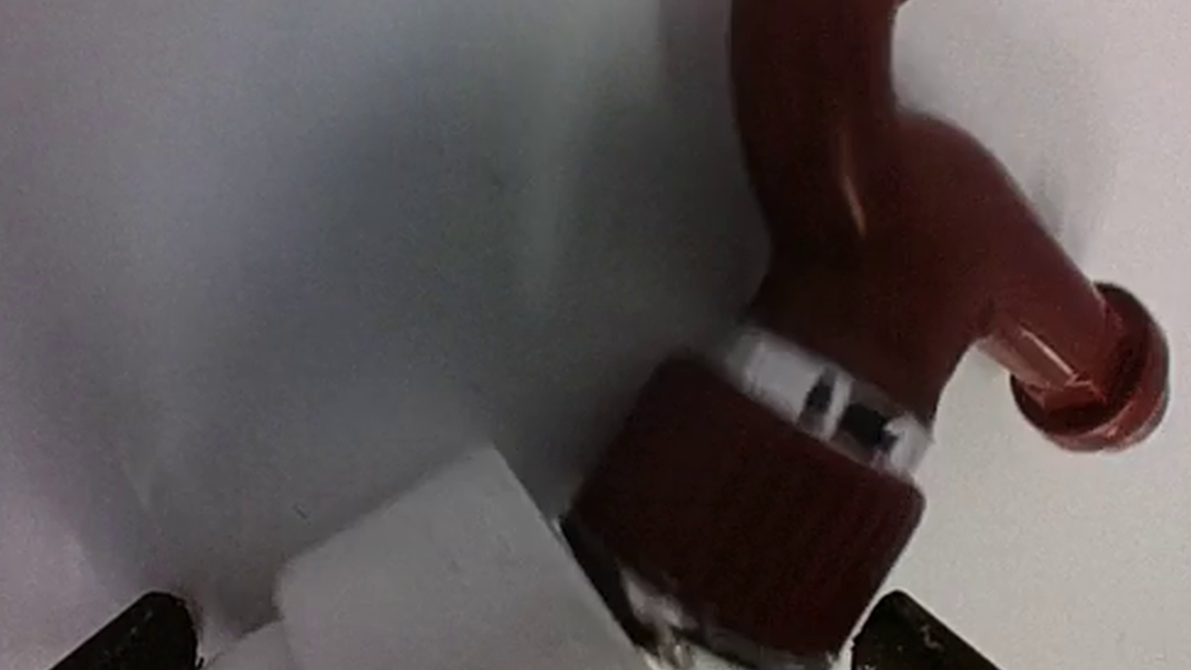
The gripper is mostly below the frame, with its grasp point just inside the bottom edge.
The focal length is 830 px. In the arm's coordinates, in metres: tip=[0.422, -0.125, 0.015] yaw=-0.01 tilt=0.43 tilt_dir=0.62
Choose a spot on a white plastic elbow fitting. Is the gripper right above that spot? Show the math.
White plastic elbow fitting: at (446, 651)
Spot straight below the gripper: (537, 641)
Error right in the image: about -0.014 m
Error up in the image: about 0.015 m
Image right, in the arm's axes = (cos(yaw), sin(yaw)) = (cos(-0.01), sin(-0.01)) = (1.000, -0.010)
Image up, in the arm's axes = (-sin(yaw), cos(yaw)) = (0.010, 1.000)
Move = error right * image right + error up * image up = -0.014 * (1.000, -0.010) + 0.015 * (0.010, 1.000) = (-0.014, 0.015) m
Target = tip + move = (0.422, -0.125) + (-0.014, 0.015) = (0.408, -0.110) m
Distance to move = sqrt((-0.014)^2 + 0.015^2) = 0.021 m
Lined up (within 0.02 m)? 0.021 >= 0.02, so no
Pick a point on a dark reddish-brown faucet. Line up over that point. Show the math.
Dark reddish-brown faucet: at (874, 260)
Spot straight below the gripper: (537, 641)
Error right in the image: about 0.038 m
Error up in the image: about 0.046 m
Image right, in the arm's axes = (cos(yaw), sin(yaw)) = (cos(-0.01), sin(-0.01)) = (1.000, -0.010)
Image up, in the arm's axes = (-sin(yaw), cos(yaw)) = (0.010, 1.000)
Move = error right * image right + error up * image up = 0.038 * (1.000, -0.010) + 0.046 * (0.010, 1.000) = (0.038, 0.046) m
Target = tip + move = (0.422, -0.125) + (0.038, 0.046) = (0.460, -0.079) m
Distance to move = sqrt(0.038^2 + 0.046^2) = 0.060 m
Lined up before the move (within 0.02 m)? 0.060 >= 0.02, so no
